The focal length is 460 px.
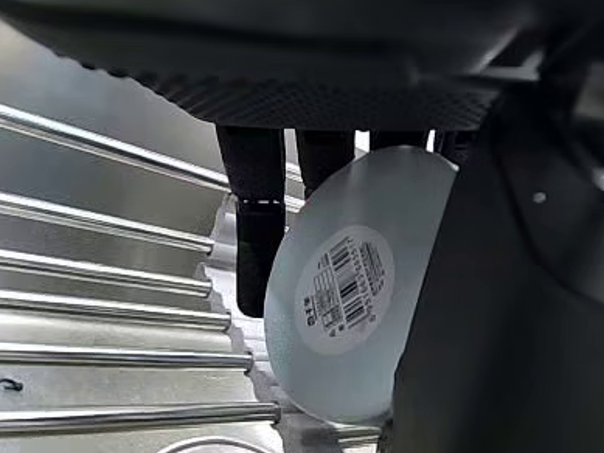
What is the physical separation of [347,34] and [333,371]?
0.247 ft

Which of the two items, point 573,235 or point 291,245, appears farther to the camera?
point 291,245

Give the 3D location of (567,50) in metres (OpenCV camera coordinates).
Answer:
(0.027, -0.018, 0.045)

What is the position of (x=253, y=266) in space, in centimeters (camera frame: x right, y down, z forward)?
(-1.5, 1.3, 15.1)

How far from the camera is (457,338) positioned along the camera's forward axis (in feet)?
0.165

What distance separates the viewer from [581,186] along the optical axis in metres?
0.041

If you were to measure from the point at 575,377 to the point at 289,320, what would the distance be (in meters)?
0.083

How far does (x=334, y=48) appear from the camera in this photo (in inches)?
1.97

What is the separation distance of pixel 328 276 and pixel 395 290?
0.021 meters

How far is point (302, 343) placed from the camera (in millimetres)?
113

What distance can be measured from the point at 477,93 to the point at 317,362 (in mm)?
70

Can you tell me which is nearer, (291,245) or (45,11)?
(45,11)

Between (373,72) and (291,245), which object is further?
(291,245)

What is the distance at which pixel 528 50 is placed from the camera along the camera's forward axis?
4.7cm

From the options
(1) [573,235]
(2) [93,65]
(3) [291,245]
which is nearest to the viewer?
(1) [573,235]

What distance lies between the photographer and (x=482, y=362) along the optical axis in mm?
47

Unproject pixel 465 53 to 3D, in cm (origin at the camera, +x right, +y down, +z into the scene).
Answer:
(1.7, -1.8, 4.9)

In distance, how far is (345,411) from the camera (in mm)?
97

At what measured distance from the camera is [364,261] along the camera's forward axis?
0.103 m

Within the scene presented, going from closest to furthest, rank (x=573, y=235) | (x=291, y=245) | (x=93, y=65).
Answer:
(x=573, y=235)
(x=93, y=65)
(x=291, y=245)

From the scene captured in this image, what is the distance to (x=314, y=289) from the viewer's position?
0.375 ft
